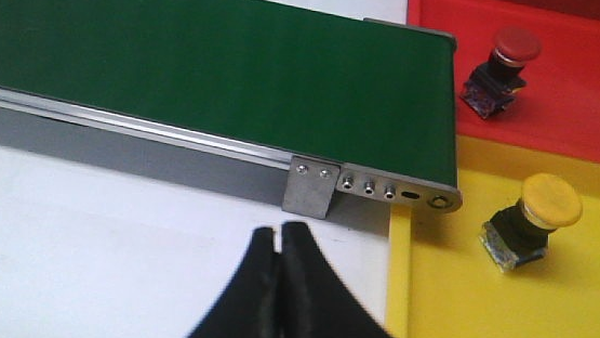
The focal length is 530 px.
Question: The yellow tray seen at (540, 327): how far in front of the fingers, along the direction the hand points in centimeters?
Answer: 18.6

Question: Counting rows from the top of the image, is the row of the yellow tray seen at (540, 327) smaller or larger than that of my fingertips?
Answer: larger

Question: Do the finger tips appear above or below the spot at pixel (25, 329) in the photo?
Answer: above

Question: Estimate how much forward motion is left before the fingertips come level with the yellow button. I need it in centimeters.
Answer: 19.8

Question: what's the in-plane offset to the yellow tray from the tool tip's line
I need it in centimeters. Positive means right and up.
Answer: [+17.5, -18.4]

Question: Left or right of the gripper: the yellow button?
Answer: right

